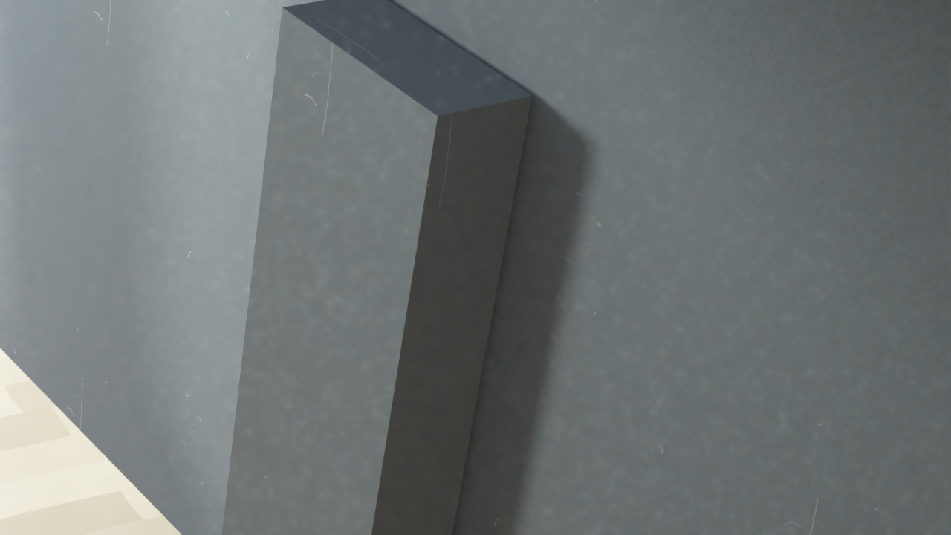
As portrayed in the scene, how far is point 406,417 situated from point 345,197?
0.05m

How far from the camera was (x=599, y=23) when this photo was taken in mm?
427

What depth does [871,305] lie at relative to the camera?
15.22 inches

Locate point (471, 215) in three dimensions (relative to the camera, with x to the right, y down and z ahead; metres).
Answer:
(-0.001, -0.011, 0.451)

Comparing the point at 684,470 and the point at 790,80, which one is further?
the point at 684,470

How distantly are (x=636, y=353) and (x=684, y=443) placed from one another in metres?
0.02

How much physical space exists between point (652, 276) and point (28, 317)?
0.28 metres

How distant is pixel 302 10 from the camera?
465 millimetres

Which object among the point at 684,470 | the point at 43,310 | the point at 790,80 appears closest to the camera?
the point at 790,80

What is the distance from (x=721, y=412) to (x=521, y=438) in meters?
0.07

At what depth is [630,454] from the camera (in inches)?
17.63

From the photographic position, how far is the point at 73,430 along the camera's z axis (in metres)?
0.80

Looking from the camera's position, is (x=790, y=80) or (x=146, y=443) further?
(x=146, y=443)

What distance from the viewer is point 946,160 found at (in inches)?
14.42

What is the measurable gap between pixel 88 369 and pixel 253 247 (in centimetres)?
10.9

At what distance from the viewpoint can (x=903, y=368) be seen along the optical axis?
0.38 m

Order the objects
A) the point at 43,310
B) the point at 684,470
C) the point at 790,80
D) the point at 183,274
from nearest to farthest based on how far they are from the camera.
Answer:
1. the point at 790,80
2. the point at 684,470
3. the point at 183,274
4. the point at 43,310

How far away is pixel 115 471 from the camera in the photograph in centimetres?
77.9

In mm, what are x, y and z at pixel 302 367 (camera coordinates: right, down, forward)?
(-39, 23, 490)

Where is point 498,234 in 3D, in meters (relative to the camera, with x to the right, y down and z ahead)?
(0.005, -0.007, 0.460)

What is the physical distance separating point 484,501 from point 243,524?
0.226 ft

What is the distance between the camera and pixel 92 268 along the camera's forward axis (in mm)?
616
